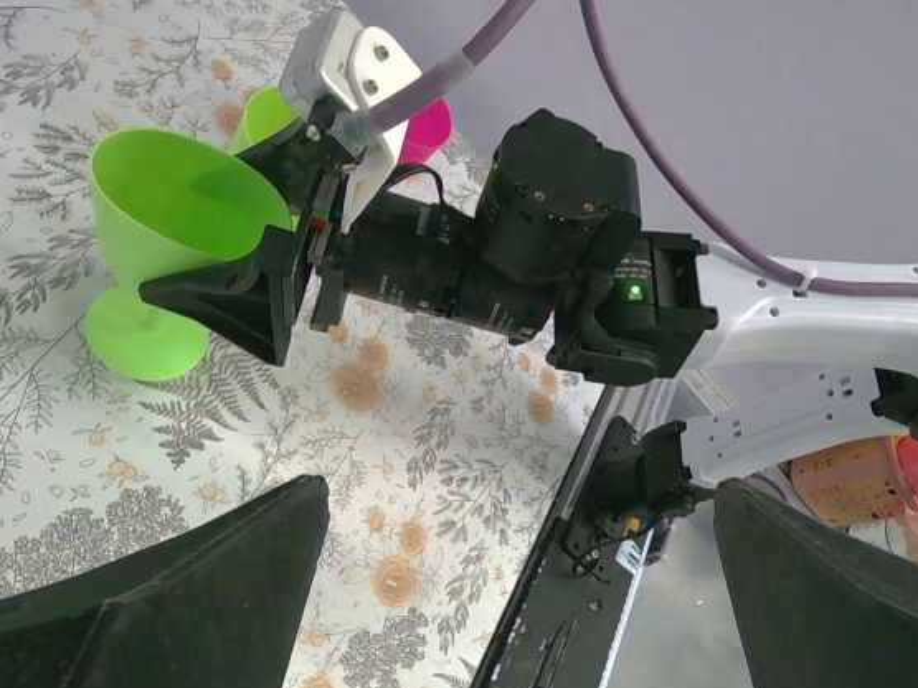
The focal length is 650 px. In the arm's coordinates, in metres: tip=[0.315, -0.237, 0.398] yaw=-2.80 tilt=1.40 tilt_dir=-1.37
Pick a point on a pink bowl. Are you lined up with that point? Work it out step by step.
Pink bowl: pixel (431, 127)
Where the gripper would land if lowered straight down: (138, 642)
Offset right in the image ≈ 0.080 m
Offset up in the image ≈ 0.386 m
Image right, in the arm's axes = (cos(yaw), sin(yaw)) = (cos(-2.80), sin(-2.80)) = (-0.942, -0.335)
Image up, in the arm's axes = (-sin(yaw), cos(yaw)) = (0.335, -0.942)
Move = offset right * image right + offset up * image up = 0.080 * (-0.942, -0.335) + 0.386 * (0.335, -0.942) = (0.054, -0.390) m
Goal = tip + move = (0.315, -0.237) + (0.054, -0.390) = (0.369, -0.627) m
Length of the move = sqrt(0.054^2 + (-0.390)^2) = 0.394 m
Lined up (within 0.02 m)? 0.394 >= 0.02, so no
